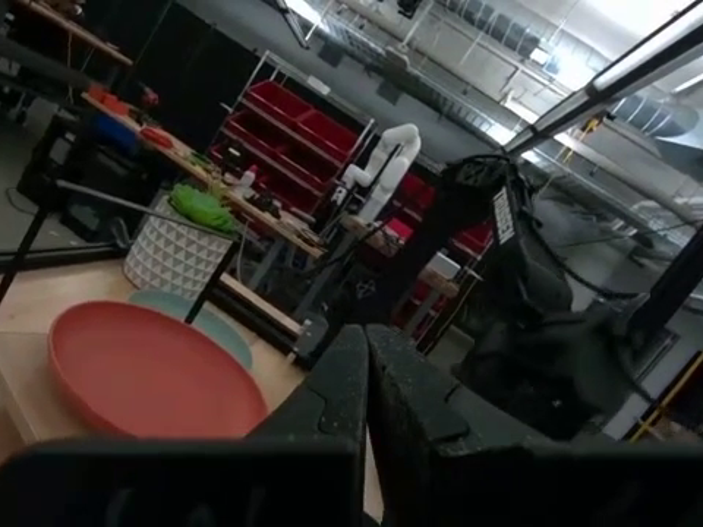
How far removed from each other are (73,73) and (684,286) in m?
4.17

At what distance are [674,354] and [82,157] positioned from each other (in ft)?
16.41

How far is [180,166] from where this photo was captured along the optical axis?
2997 millimetres

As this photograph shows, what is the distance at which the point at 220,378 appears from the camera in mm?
437

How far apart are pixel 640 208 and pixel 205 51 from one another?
13.589 ft

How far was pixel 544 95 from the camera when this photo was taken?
158.96 inches

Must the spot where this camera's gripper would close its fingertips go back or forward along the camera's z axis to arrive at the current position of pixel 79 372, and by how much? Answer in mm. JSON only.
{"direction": "forward", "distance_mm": 234}

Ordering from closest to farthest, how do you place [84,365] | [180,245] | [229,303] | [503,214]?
[84,365], [503,214], [180,245], [229,303]

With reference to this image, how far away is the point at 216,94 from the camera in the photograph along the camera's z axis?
437.9 centimetres

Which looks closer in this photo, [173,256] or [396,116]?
[173,256]

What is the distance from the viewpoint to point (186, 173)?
3044 millimetres

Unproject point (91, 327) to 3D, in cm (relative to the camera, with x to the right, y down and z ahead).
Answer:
(-21.6, 5.3, 38.1)

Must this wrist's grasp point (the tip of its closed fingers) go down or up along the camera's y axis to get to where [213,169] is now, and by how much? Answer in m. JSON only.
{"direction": "up", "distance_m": 0.705}

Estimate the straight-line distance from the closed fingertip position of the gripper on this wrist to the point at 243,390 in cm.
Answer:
34.9

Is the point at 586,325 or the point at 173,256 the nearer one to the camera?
the point at 586,325

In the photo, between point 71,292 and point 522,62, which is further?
point 522,62

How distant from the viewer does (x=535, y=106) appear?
404.1 cm

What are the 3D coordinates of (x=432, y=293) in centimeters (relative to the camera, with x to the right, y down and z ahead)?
(51.1, 19.2, 305.3)

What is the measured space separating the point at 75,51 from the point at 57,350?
421.7 cm

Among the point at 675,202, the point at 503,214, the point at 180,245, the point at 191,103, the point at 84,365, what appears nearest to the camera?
the point at 84,365

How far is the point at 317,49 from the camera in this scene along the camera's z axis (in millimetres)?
4711

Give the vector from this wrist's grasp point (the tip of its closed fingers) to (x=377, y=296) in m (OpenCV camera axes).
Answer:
(0.035, 0.031, 0.635)

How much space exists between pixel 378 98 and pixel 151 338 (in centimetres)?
468.2

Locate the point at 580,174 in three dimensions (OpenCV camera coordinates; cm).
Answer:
(207.3, -80.4, 441.5)

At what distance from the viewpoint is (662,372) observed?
4.34 metres

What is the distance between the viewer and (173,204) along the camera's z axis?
26.62 inches

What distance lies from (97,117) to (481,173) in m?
3.23
